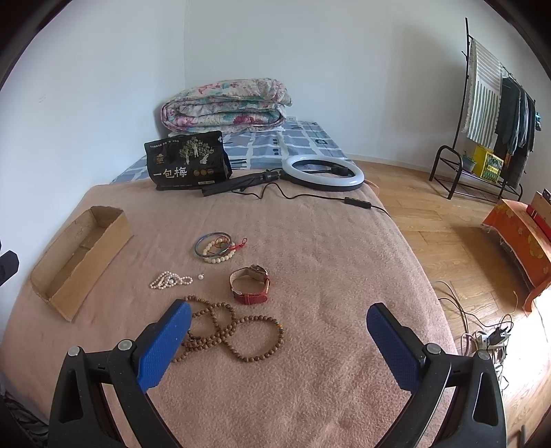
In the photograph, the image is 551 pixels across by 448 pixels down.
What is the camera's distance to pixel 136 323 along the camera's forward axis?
0.246 metres

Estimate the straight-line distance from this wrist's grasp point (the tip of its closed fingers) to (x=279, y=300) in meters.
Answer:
0.172

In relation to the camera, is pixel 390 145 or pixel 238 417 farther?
pixel 390 145

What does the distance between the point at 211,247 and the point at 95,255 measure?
233 millimetres

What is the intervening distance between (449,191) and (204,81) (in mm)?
2114

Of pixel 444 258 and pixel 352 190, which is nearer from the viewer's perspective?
pixel 352 190

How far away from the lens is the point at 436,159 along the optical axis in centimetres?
134.4

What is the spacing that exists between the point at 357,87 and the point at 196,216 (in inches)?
62.81

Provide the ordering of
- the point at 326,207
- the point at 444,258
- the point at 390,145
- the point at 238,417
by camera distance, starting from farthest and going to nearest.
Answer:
the point at 390,145 > the point at 444,258 > the point at 326,207 > the point at 238,417

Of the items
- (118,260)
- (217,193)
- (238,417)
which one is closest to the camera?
(238,417)

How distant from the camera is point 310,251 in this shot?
0.370 m

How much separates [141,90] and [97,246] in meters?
0.998

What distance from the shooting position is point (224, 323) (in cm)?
26.3

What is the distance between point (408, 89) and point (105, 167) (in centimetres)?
212.5

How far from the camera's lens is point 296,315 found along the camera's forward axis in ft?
0.905

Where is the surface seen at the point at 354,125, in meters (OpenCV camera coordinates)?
(0.628, -0.929, 1.461)

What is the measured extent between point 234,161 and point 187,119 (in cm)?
58.4

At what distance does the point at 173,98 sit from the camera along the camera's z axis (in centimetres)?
88.3

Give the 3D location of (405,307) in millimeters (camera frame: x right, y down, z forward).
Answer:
(200, 107, 277)

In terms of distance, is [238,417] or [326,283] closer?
[238,417]

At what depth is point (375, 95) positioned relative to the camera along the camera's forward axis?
1.270m

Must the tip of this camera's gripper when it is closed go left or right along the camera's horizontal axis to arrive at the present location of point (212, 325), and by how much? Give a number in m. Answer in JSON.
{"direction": "left", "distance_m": 0.088}

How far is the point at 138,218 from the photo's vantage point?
0.442m

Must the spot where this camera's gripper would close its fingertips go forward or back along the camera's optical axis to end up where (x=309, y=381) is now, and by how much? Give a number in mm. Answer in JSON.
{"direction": "forward", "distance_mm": 77}

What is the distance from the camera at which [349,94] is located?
50.85 inches

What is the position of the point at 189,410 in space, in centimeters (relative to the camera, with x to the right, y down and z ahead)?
(-10.2, 19.7, 16.8)

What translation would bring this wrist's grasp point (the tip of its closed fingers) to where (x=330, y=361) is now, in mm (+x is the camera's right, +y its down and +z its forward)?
(64, 111, 93)
